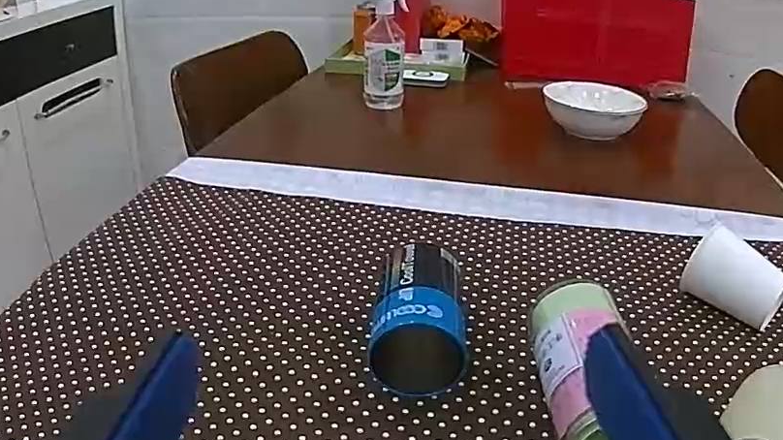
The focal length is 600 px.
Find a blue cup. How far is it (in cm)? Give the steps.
Location: (418, 333)
Edges: (369, 321), (466, 321)
Apparent span = 466 - 369 = 97 px
Physical span ≈ 6.5 cm
Distance = focal length * physical span / apparent span = 600 * 6.5 / 97 = 40.2 cm
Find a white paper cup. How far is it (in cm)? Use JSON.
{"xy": [735, 275], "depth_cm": 44.4}
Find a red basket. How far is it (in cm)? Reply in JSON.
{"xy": [597, 20], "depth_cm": 115.6}
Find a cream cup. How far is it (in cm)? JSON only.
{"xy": [776, 409], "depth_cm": 27.3}
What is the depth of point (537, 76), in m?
1.234
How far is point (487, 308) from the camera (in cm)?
49.6
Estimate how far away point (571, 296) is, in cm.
39.8
